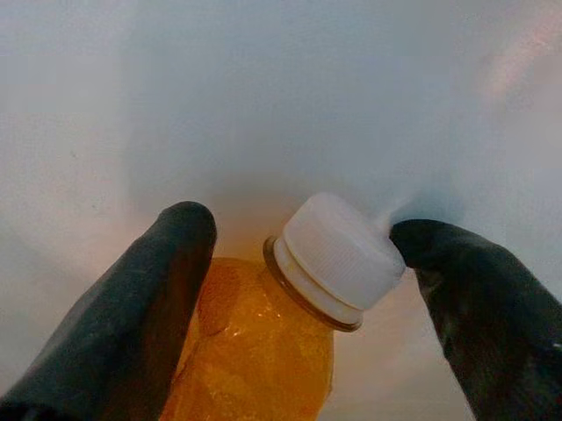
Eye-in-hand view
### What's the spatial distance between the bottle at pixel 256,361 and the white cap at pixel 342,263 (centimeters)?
2.9

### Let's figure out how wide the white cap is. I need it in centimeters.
2.8

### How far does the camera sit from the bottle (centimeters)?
7.8

